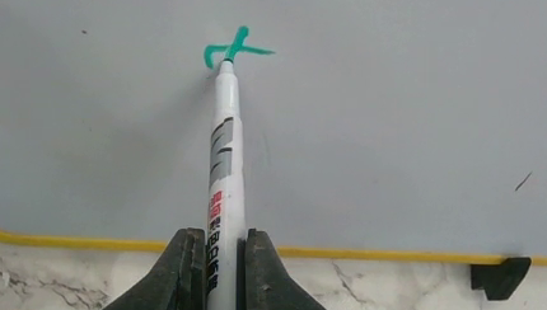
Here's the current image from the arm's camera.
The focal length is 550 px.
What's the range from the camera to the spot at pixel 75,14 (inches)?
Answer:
7.0 in
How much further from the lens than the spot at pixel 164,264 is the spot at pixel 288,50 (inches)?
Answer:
3.4 in
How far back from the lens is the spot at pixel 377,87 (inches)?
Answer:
8.4 in
